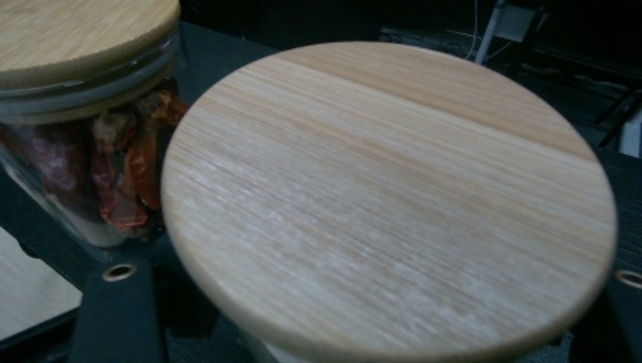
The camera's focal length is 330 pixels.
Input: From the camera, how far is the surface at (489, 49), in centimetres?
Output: It's roughly 175.7 cm from the lens.
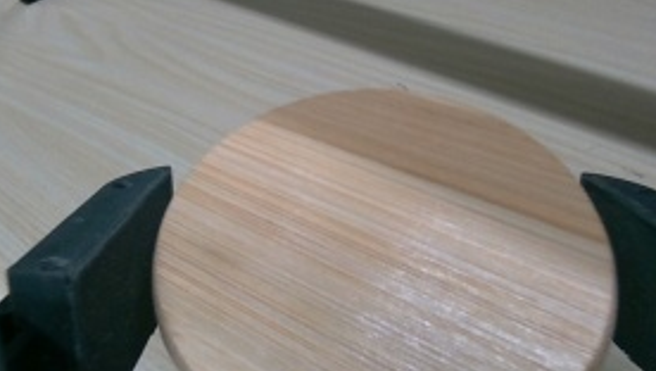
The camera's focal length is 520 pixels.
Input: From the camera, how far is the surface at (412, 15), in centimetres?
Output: It's roughly 28.7 cm from the lens.
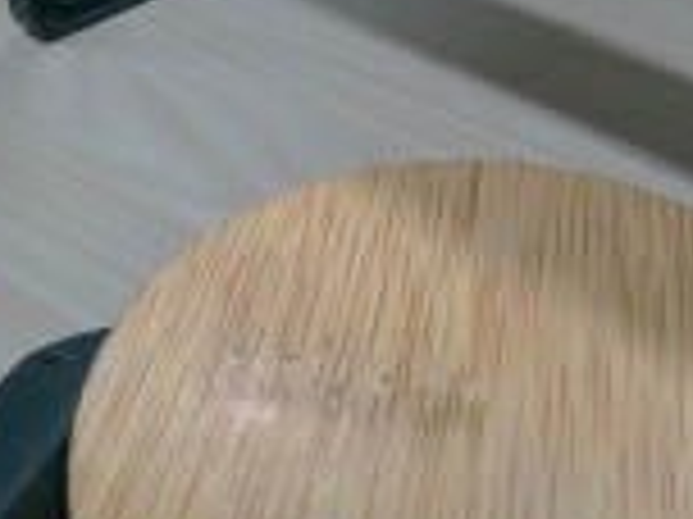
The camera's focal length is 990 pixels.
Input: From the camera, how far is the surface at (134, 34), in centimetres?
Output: It's roughly 29.1 cm from the lens.
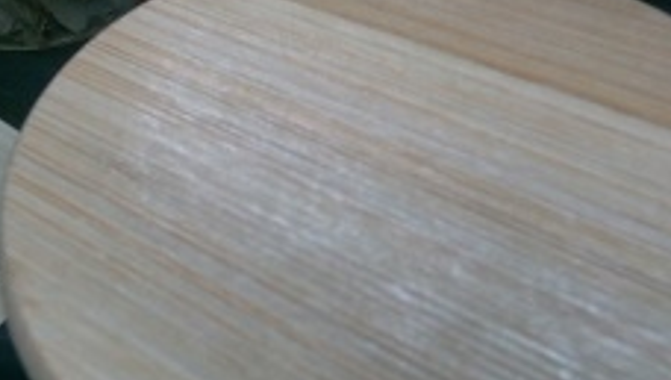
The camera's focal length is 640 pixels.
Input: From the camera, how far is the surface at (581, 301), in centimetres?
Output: It's roughly 6.6 cm from the lens.
